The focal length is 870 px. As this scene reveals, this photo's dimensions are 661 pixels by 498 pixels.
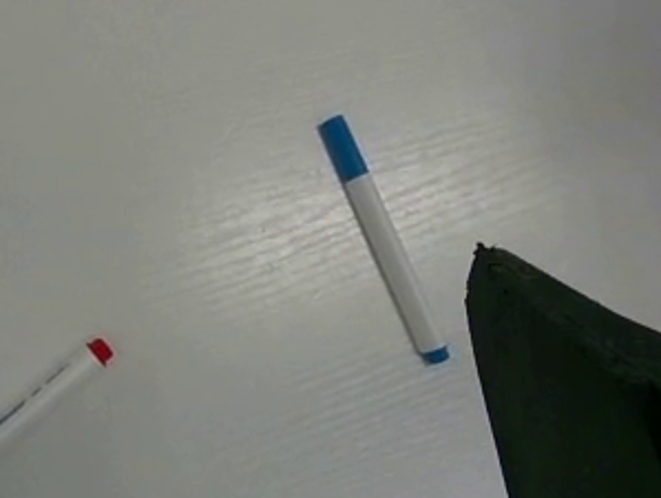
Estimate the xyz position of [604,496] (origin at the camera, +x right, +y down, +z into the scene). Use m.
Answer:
(0.029, 0.026, 0.099)

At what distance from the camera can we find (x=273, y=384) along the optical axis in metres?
0.391

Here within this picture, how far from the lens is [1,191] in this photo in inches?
14.41

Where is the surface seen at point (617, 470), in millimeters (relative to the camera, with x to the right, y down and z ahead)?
(29, 22, 94)

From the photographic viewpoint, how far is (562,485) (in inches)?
4.36

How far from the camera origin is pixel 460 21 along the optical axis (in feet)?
1.421

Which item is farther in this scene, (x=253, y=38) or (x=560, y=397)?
(x=253, y=38)

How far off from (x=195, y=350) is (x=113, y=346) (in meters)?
0.036

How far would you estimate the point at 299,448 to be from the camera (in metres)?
0.391

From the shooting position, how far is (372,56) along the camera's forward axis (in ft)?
1.372

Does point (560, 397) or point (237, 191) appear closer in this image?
point (560, 397)

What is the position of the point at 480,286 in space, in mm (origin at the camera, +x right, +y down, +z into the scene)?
(24, 6, 146)

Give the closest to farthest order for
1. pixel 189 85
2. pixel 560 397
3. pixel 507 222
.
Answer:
pixel 560 397, pixel 189 85, pixel 507 222

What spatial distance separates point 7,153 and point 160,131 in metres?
0.068

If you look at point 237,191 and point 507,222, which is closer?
point 237,191

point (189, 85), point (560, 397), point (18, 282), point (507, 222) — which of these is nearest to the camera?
point (560, 397)

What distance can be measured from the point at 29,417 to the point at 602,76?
322mm

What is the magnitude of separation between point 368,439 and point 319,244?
0.089 m

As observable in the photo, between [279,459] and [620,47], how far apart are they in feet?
0.885

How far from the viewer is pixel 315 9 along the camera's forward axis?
41.3 cm

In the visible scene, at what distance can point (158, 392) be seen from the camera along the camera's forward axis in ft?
1.236

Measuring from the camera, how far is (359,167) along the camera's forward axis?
1.329 feet

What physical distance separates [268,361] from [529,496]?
27.3cm
